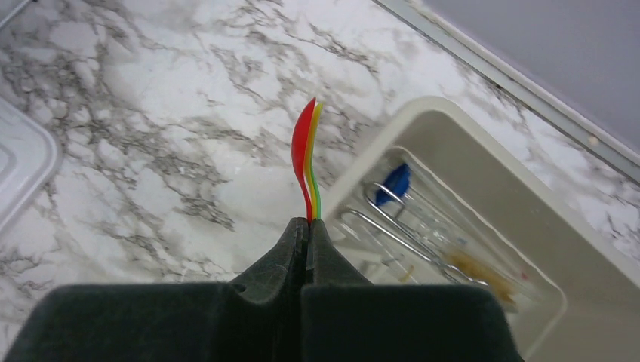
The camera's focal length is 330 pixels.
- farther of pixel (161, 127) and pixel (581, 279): pixel (161, 127)
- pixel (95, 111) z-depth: 38 centimetres
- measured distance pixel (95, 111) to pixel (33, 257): 18 centimetres
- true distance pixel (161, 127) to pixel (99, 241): 15 centimetres
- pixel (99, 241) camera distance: 37 centimetres
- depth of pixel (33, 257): 36 centimetres
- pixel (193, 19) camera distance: 39 centimetres
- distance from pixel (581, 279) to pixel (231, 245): 36 centimetres
